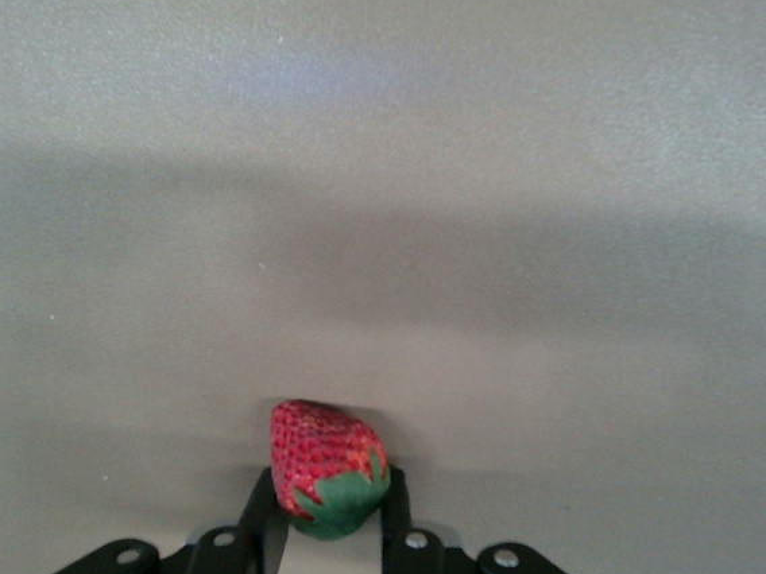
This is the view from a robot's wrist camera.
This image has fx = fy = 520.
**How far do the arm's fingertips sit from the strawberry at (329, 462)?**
The separation between the fingertips and the strawberry at (329, 462) measures 3.7 cm.

